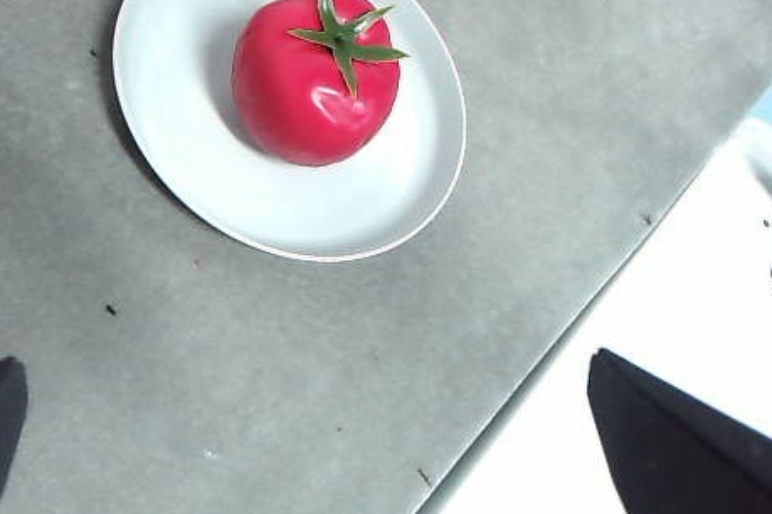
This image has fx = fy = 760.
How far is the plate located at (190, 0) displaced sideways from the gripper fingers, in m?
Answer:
0.06 metres to the left.
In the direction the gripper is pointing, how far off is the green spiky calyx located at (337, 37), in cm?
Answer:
24 centimetres in the pointing direction.
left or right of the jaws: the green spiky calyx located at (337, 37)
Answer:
Right!
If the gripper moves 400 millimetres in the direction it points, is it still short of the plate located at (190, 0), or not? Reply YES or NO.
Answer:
NO
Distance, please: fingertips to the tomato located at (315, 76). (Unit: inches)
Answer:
Close to 9 inches.
